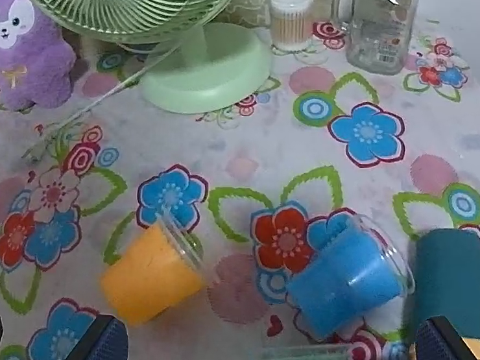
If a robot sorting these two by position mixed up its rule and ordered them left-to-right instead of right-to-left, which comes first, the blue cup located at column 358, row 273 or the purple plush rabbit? the purple plush rabbit
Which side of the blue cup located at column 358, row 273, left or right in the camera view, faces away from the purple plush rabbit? right
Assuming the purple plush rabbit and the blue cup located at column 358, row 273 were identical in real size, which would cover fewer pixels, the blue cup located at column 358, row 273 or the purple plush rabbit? the purple plush rabbit
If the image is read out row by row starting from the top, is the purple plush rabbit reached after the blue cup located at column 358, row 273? no
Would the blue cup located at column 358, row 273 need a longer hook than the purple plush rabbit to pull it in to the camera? no
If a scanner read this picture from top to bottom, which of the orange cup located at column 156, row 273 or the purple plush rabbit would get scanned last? the orange cup
